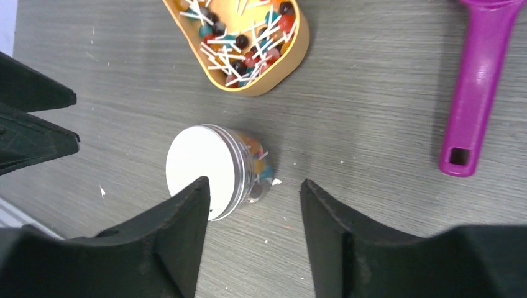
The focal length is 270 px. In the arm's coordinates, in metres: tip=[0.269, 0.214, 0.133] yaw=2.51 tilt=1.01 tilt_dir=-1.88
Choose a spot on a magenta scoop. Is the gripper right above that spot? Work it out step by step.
Magenta scoop: pixel (493, 15)
Spot straight below the gripper: (313, 178)
Error right in the image ≈ 0.128 m
Error up in the image ≈ 0.103 m
Image right, in the arm's axes = (cos(yaw), sin(yaw)) = (cos(2.51), sin(2.51)) = (-0.807, 0.590)
Image up, in the arm's axes = (-sin(yaw), cos(yaw)) = (-0.590, -0.807)
Move = error right × image right + error up × image up = 0.128 × (-0.807, 0.590) + 0.103 × (-0.590, -0.807) = (-0.164, -0.008) m
New position = tip + move = (0.269, 0.214) + (-0.164, -0.008) = (0.105, 0.206) m
Distance to move = √((-0.164)² + (-0.008)²) = 0.164 m
Lined up (within 0.02 m)? 0.164 ≥ 0.02, so no
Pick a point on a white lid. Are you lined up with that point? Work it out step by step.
White lid: pixel (198, 158)
Spot straight below the gripper: (313, 178)
Error right in the image ≈ -0.080 m
Error up in the image ≈ 0.018 m
Image right, in the arm's axes = (cos(yaw), sin(yaw)) = (cos(2.51), sin(2.51)) = (-0.807, 0.590)
Image up, in the arm's axes = (-sin(yaw), cos(yaw)) = (-0.590, -0.807)
Move = error right × image right + error up × image up = -0.080 × (-0.807, 0.590) + 0.018 × (-0.590, -0.807) = (0.054, -0.062) m
New position = tip + move = (0.269, 0.214) + (0.054, -0.062) = (0.323, 0.152) m
Distance to move = √(0.054² + (-0.062)²) = 0.082 m
Lined up (within 0.02 m)? 0.082 ≥ 0.02, so no
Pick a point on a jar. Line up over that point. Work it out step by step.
Jar: pixel (214, 152)
Spot straight below the gripper: (313, 178)
Error right in the image ≈ -0.062 m
Error up in the image ≈ 0.023 m
Image right, in the arm's axes = (cos(yaw), sin(yaw)) = (cos(2.51), sin(2.51)) = (-0.807, 0.590)
Image up, in the arm's axes = (-sin(yaw), cos(yaw)) = (-0.590, -0.807)
Move = error right × image right + error up × image up = -0.062 × (-0.807, 0.590) + 0.023 × (-0.590, -0.807) = (0.036, -0.055) m
New position = tip + move = (0.269, 0.214) + (0.036, -0.055) = (0.305, 0.159) m
Distance to move = √(0.036² + (-0.055)²) = 0.066 m
Already lined up (within 0.02 m)? 0.066 ≥ 0.02, so no
